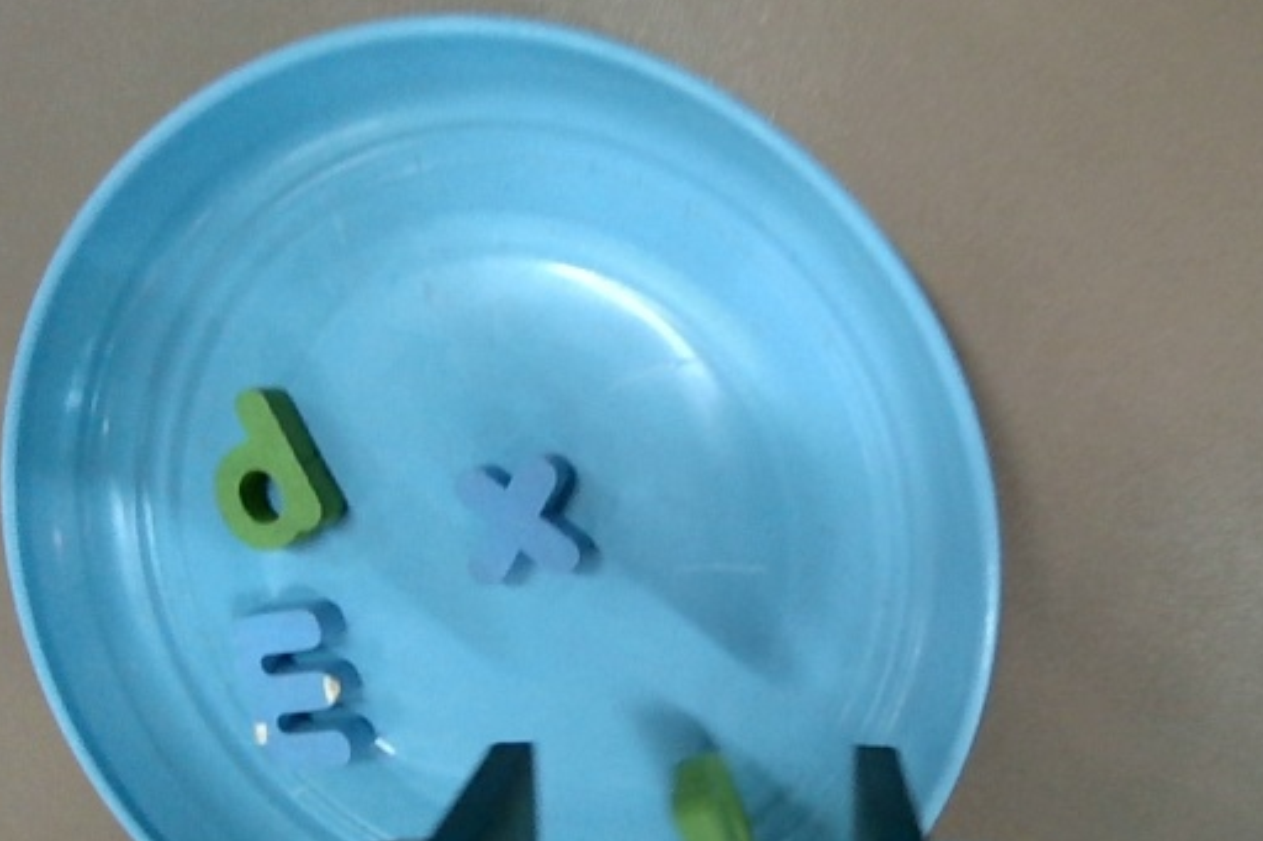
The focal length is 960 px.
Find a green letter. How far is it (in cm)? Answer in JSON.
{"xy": [714, 822], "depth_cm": 18.7}
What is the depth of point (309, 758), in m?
0.210
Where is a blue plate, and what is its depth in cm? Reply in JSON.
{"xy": [765, 262], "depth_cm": 17.8}
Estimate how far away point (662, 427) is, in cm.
19.2
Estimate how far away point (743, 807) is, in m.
0.199
